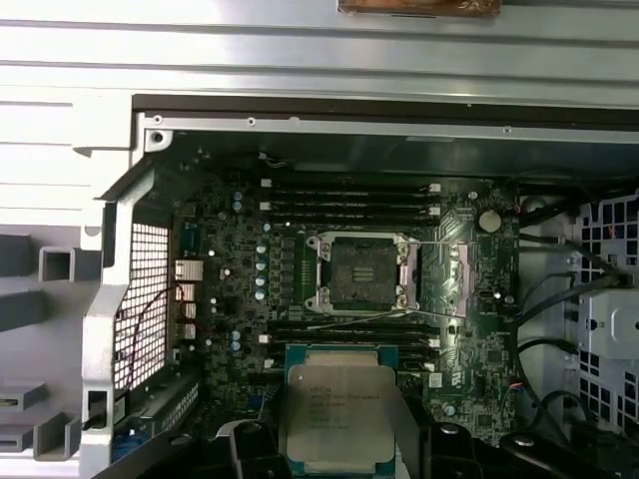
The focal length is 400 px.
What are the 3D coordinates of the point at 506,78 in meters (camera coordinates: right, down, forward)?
(0.184, -0.163, 0.384)

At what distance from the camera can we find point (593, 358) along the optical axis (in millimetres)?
348

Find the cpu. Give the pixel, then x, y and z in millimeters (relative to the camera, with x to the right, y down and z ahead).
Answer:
[335,403], at (7, 62, 155)

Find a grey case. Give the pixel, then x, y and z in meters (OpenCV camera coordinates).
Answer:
(301,129), at (-0.009, -0.062, 0.210)

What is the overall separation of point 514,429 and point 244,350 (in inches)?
10.08

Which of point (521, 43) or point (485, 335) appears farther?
point (521, 43)

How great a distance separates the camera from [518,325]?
13.26 inches

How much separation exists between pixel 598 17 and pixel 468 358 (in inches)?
14.06

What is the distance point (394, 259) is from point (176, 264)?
0.189 meters

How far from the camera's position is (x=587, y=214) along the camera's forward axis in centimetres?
36.2

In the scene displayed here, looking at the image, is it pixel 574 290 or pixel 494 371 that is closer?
pixel 574 290

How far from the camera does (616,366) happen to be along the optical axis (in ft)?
1.054

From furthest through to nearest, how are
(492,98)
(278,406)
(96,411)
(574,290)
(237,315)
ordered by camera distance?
(492,98), (237,315), (574,290), (96,411), (278,406)

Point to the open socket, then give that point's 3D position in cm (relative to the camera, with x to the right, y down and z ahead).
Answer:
(360, 273), at (3.8, 2.6, 35.8)

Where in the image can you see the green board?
(241, 300)

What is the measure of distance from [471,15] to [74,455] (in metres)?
0.567

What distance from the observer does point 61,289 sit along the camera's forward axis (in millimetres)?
369

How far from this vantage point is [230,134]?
0.735 feet

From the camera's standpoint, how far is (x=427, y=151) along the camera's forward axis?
11.05 inches

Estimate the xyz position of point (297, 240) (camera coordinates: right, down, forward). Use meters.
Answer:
(-0.019, -0.004, 0.359)

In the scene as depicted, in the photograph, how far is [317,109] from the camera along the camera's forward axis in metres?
0.210
